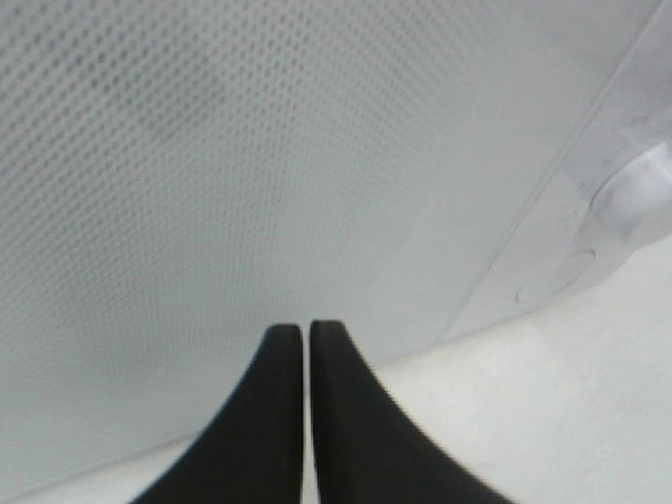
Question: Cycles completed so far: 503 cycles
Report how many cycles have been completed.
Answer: 503 cycles have been completed.

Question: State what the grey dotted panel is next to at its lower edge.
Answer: The grey dotted panel is next to a plain, pale surface.

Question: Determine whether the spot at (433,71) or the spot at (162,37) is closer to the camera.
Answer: The spot at (162,37).

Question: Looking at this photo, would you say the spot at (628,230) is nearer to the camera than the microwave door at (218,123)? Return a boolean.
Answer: False

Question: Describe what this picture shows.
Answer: A close, blurry view shows a grey panel with a dotted mesh pattern beside a pale surface, with two dark gripper fingers coming in from the bottom.

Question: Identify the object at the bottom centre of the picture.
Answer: It is a dark two-fingered gripper.

